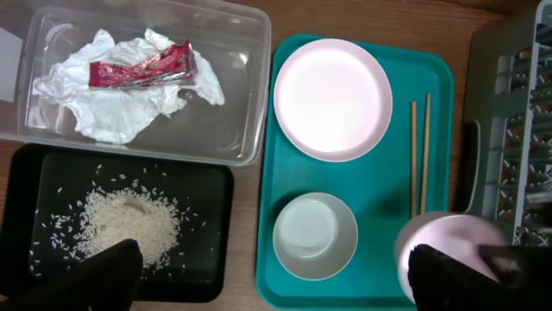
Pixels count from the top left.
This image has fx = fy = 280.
What left-right and up-down translation of the end effector aligns it with the red shiny foil-like wrapper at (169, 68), leaving depth alone, in centimetres?
left 14.1, up 1.5
Looking at the image, how far left or right of the fingertips is the teal tray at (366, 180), in centimetres?
right 14.3
Looking at this frame, how far are the fingertips from the small round white bowl at (315, 237), in centimetres? Digits only.
35.2
How much farther forward along the gripper's axis is the red shiny foil-like wrapper than the fingertips, in centimetres? Digits only.
30.5
How far back from the lens is the teal tray, in centimetres? Digits only.
44.9
